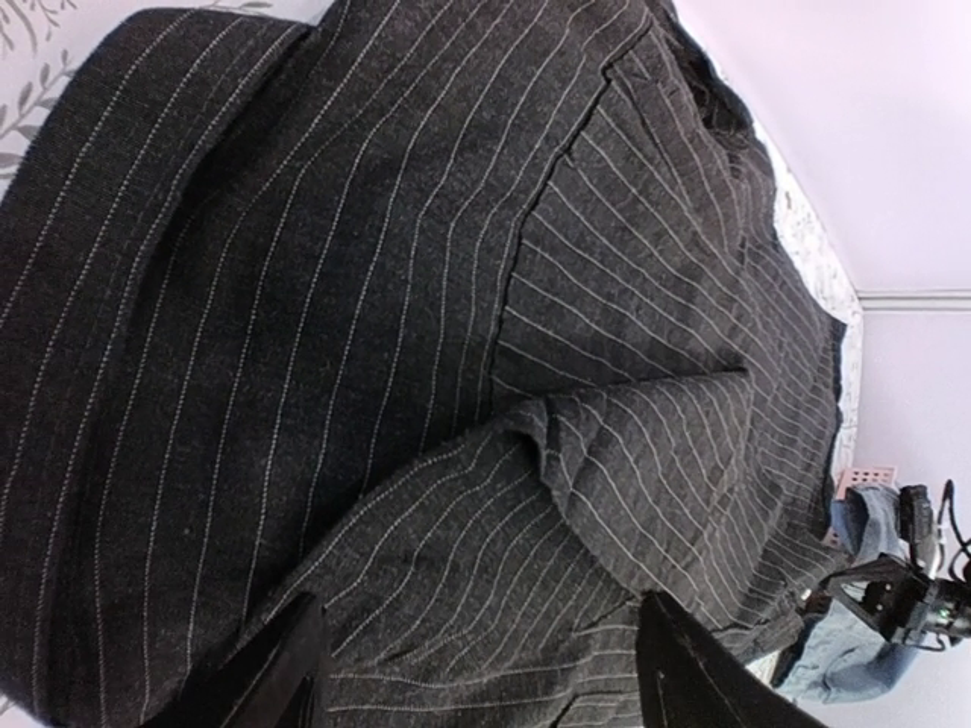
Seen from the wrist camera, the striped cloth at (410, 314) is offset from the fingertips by 19 millimeters to the left.
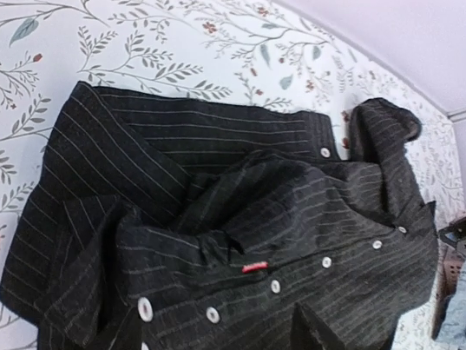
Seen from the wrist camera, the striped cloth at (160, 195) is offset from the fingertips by 41 millimeters to the left.
